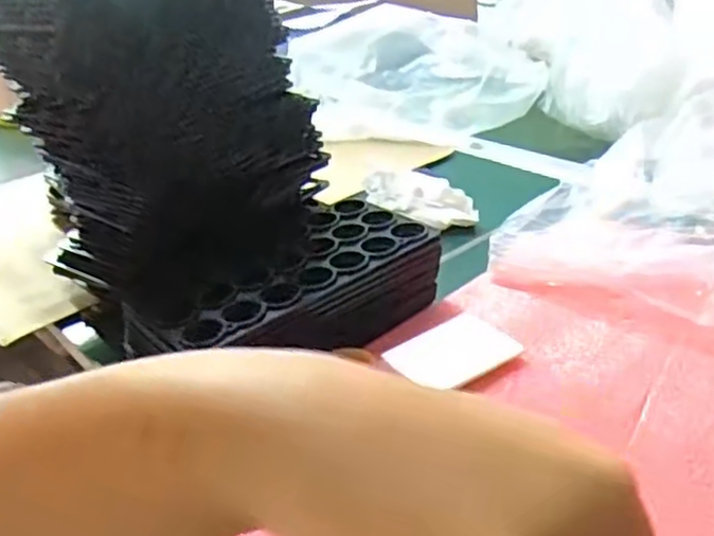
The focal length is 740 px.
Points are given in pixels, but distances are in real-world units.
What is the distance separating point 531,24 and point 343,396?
26.09 inches

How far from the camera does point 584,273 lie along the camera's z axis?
1.680ft

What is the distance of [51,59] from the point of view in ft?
1.547

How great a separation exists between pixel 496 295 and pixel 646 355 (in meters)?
0.112

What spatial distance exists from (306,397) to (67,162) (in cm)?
46.6

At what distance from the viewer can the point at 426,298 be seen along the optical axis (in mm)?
513

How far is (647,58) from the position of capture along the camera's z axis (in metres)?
0.642

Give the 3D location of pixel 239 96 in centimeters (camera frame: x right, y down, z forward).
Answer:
(-9.5, -13.8, 59.8)

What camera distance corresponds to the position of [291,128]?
63.8 cm

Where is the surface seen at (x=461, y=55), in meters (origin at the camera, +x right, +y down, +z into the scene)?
(0.112, -0.229, 0.797)

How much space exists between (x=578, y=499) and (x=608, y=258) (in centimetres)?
38.1

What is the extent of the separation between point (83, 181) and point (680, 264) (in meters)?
0.426

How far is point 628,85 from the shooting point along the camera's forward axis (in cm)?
65.7

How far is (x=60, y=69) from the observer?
0.477 m

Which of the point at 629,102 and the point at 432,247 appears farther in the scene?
the point at 629,102

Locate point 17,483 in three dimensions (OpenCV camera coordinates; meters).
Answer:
(-0.080, 0.051, 0.175)

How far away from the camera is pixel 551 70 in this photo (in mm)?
720

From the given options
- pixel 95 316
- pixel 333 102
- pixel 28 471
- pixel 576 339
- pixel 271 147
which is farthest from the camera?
pixel 333 102

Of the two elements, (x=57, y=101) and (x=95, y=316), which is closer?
(x=57, y=101)

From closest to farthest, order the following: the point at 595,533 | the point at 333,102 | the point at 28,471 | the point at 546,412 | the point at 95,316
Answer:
the point at 595,533
the point at 28,471
the point at 546,412
the point at 95,316
the point at 333,102

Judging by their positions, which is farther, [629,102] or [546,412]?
[629,102]

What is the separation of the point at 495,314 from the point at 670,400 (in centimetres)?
12.6

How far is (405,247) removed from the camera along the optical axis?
495mm
